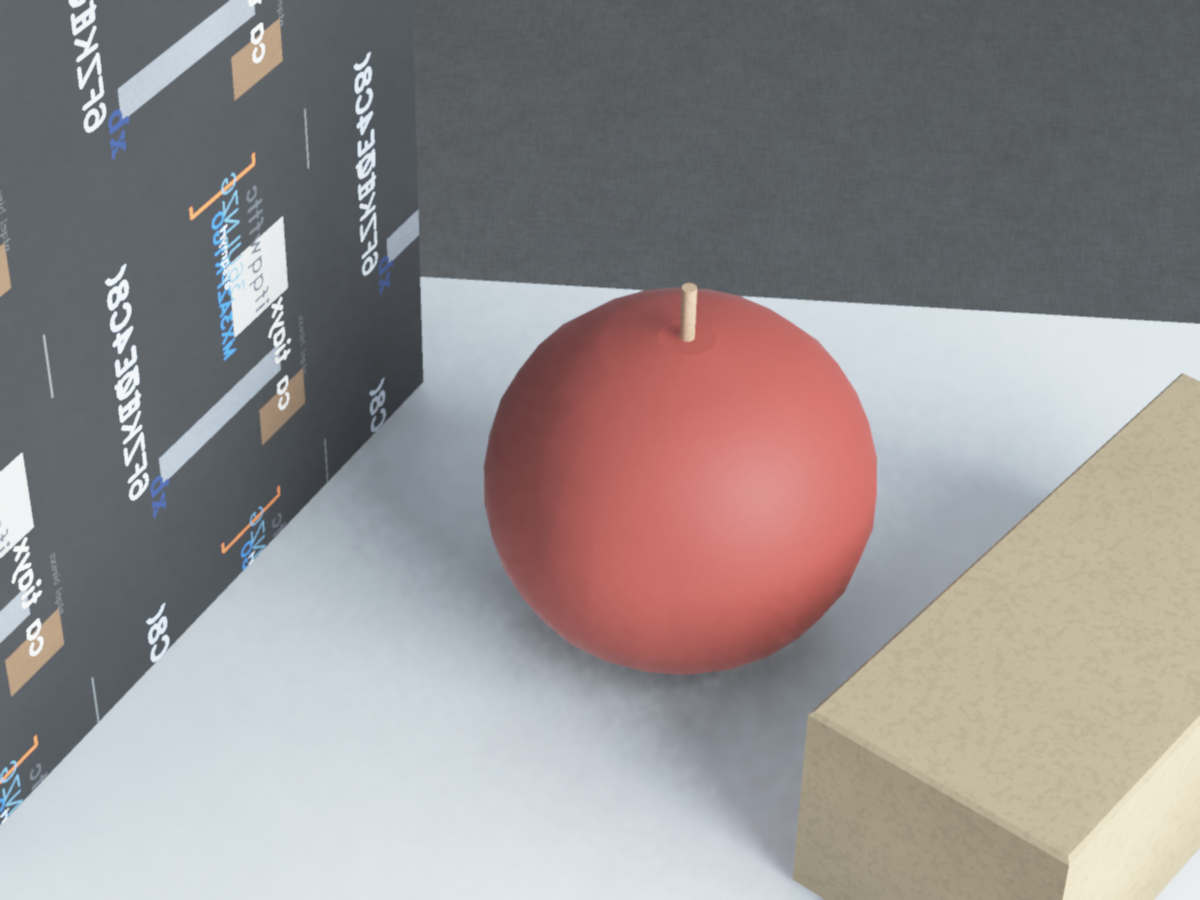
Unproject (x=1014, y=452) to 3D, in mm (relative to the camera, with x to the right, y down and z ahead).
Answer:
(80, 0, 532)

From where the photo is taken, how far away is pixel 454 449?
1.739 feet

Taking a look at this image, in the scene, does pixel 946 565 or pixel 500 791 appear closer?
pixel 500 791

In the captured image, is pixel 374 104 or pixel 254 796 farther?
pixel 374 104

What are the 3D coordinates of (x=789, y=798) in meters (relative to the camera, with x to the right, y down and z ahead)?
(0.032, 0.059, 0.461)

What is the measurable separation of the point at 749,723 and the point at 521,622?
47mm

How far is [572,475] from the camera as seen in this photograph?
1.466 ft

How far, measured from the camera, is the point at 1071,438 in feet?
1.758

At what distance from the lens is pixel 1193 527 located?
456 millimetres

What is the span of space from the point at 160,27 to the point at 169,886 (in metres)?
0.138

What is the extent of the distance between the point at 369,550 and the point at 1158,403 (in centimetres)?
14.6

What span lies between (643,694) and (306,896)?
2.85 inches

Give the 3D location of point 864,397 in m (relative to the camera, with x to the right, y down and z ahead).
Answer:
(0.053, -0.010, 0.545)

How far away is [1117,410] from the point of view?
0.543 meters

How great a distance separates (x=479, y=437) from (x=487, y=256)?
2.643m

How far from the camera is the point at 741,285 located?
3129mm

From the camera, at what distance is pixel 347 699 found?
0.477 m

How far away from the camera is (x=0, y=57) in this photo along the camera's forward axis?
385 mm

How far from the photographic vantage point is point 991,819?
406 mm

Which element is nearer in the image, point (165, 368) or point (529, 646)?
point (165, 368)
